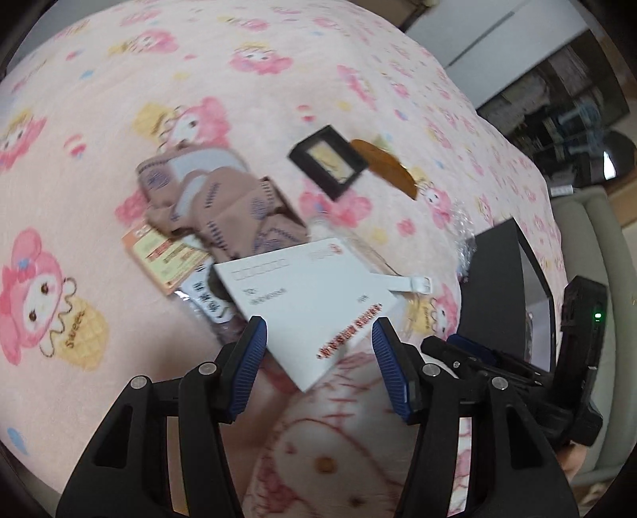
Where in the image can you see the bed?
(99,99)

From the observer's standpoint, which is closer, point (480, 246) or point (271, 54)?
point (271, 54)

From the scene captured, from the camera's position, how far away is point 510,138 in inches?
52.64

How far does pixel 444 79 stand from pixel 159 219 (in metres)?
1.068

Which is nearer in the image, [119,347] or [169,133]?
[119,347]

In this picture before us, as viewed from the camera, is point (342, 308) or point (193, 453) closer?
point (193, 453)

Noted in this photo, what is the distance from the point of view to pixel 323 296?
0.167m

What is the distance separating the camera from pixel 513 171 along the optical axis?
77.0 cm

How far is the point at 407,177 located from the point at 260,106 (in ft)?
0.708

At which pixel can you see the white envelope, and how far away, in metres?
[311, 295], 0.161 metres

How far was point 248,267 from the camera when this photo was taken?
146 mm

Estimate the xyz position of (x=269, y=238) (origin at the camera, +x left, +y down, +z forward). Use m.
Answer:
(0.034, -0.015, 0.170)

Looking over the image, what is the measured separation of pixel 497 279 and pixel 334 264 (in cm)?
24.4

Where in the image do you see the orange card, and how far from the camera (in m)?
(163,255), 0.142 m

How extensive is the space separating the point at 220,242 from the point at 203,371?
9.3cm

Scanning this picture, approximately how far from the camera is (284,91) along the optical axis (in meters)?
0.238

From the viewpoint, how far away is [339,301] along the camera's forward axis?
0.173 metres

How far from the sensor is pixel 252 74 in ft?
0.726

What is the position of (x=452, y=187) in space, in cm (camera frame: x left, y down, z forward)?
(-24.5, -13.3, 38.4)

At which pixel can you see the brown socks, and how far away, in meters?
(215, 199), 0.151 meters

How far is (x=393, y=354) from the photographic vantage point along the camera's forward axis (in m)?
0.087
